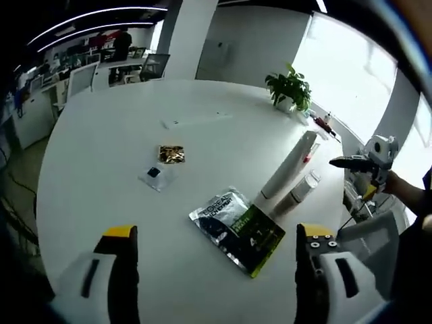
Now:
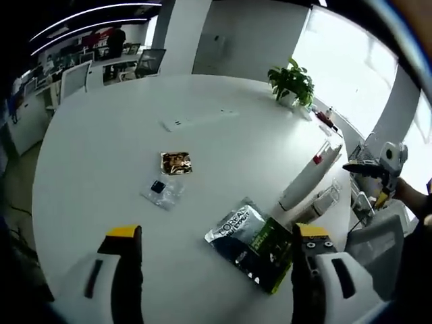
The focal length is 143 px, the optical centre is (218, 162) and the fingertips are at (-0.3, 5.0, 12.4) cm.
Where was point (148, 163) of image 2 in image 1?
[146, 153]
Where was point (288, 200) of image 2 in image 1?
[269, 188]
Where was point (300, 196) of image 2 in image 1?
[280, 185]
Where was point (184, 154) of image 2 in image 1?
[179, 148]
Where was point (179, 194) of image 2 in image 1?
[172, 179]
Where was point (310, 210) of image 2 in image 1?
[290, 198]
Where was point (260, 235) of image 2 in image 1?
[242, 219]
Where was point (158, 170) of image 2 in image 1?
[155, 159]
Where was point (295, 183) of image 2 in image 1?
[277, 173]
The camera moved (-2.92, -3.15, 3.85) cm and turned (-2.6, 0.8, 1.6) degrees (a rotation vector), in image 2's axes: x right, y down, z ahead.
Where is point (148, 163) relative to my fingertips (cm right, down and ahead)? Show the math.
In image 1: (146, 153)
Lens distortion: small
With the camera's turn undone = (146, 153) rotated by (2.6, -0.8, -1.6) degrees = (143, 148)
Parallax in y = 148 - 163 = -15 px
Pixels from centre = 148 - 162 = -14 px
Depth = (focal length * move down - pixels from centre * move ahead) / parallax = (143 * (-3.15) - (-14) * 3.85) / (-15) = (-450.45 - (-53.9)) / (-15) = -396.55 / (-15) = 26.4 cm
Right of the camera ~ -14.3 cm
Down from the camera ~ 0.3 cm
From the fingertips = (right, down, depth) - fingertips = (-14.3, 0.3, 26.4) - (-0.3, 5.0, 12.4) = (-14.0, -4.7, 14.0) cm
Between the fingers? no
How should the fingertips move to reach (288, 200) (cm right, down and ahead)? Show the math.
In image 1: (269, 188)
Lens distortion: too large to triangulate
Depth ~ 22.0 cm
Right of the camera ~ 12.1 cm
Down from the camera ~ 6.6 cm
From the fingertips = (right, down, depth) - fingertips = (12.1, 6.6, 22.0) - (-0.3, 5.0, 12.4) = (12.4, 1.6, 9.6) cm
Between the fingers? no
